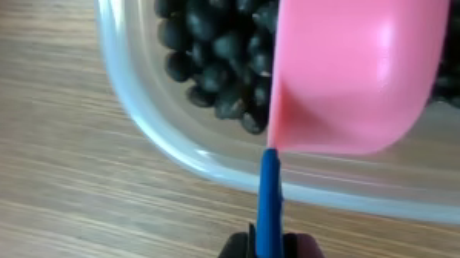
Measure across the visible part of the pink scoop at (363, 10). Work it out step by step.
Real size: about 3.6 cm
Edges: (280, 0), (446, 20)
Size in pixels = sqrt((446 - 280)^2 + (20 - 0)^2) = 167 px
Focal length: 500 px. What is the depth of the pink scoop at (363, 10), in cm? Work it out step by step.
Distance from the camera = focal length * real size / size in pixels = 500 * 3.6 / 167 = 10.8 cm
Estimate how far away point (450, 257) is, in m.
0.196
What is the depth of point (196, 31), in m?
0.138
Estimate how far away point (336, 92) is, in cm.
10.3
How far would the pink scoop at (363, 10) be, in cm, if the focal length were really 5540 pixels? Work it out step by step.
Distance from the camera = focal length * real size / size in pixels = 5540 * 3.6 / 167 = 119.4 cm
